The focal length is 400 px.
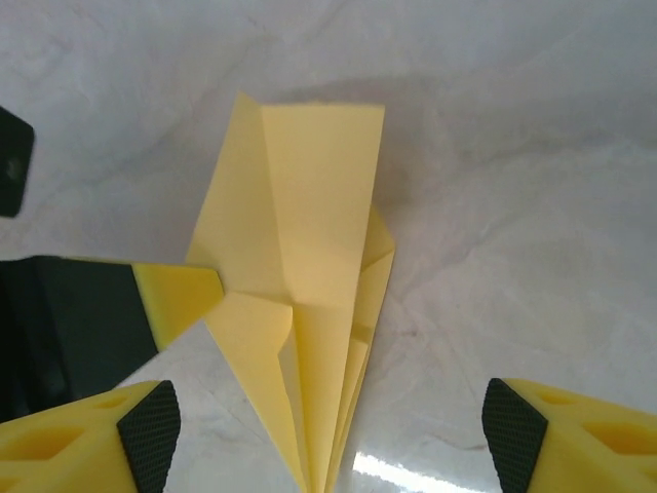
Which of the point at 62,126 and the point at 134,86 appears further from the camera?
the point at 62,126

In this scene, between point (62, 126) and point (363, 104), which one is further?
point (62, 126)

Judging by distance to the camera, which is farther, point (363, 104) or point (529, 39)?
point (363, 104)

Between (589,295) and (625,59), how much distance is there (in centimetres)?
9.2

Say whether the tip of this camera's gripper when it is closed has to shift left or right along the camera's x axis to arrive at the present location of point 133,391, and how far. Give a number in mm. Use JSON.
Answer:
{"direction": "left", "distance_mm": 40}

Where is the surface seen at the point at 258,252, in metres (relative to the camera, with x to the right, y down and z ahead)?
(-0.030, 0.002, 0.186)

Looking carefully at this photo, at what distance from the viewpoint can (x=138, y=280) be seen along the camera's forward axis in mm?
152

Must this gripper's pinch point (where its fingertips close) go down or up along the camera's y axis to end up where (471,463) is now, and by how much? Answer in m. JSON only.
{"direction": "down", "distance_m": 0.058}

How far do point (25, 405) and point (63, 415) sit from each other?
9.4cm

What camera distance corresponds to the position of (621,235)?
0.497 feet

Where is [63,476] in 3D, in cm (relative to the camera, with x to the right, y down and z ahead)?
(-3.6, 3.2, 5.6)

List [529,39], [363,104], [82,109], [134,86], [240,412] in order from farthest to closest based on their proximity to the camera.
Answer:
[82,109]
[134,86]
[240,412]
[363,104]
[529,39]

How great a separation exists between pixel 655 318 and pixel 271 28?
0.23m

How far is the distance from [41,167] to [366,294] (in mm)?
316

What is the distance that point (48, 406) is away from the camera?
0.14 meters

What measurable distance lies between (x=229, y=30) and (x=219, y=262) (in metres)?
0.16

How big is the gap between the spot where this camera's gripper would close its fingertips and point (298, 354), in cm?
9.4

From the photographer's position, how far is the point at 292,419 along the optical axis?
17.9 centimetres

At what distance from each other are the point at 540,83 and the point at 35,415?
19.7 cm

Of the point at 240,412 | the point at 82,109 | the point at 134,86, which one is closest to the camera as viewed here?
the point at 240,412

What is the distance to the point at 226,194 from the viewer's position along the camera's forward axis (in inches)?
7.33

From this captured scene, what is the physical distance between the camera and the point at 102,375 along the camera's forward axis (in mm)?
147

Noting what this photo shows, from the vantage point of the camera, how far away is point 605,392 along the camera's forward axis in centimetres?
15.2

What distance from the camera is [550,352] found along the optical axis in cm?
16.1

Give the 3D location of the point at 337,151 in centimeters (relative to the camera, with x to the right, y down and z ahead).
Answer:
(0.6, -4.2, 17.5)

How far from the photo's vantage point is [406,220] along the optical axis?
19.1 centimetres

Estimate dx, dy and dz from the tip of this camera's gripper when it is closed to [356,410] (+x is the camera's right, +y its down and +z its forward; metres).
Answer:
(0.015, 0.045, 0.106)
